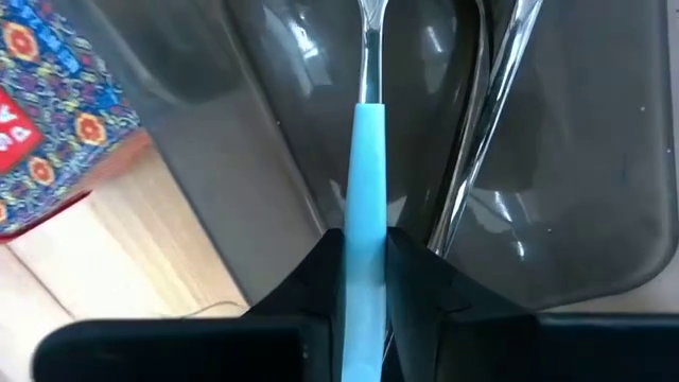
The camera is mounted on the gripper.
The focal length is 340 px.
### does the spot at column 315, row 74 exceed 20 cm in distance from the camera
no

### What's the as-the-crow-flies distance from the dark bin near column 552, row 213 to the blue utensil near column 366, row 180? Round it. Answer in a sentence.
From the dark bin near column 552, row 213 to the blue utensil near column 366, row 180 it is 8 cm.

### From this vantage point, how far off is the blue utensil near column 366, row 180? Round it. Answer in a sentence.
Seen from the camera, the blue utensil near column 366, row 180 lies at a depth of 10 cm.

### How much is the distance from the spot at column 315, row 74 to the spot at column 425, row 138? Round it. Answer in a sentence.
In the real scene, the spot at column 315, row 74 and the spot at column 425, row 138 are separated by 4 cm, point to point.

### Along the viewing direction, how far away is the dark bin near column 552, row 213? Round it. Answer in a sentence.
By my estimate, the dark bin near column 552, row 213 is 13 cm from the camera.

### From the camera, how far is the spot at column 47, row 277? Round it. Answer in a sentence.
The spot at column 47, row 277 is at a depth of 16 cm.

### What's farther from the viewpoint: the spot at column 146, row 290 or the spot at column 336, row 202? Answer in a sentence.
Between the spot at column 146, row 290 and the spot at column 336, row 202, the greater distance from the camera belongs to the spot at column 146, row 290.

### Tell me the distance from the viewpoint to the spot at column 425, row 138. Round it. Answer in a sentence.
Along the camera's viewing axis, the spot at column 425, row 138 is 12 cm out.

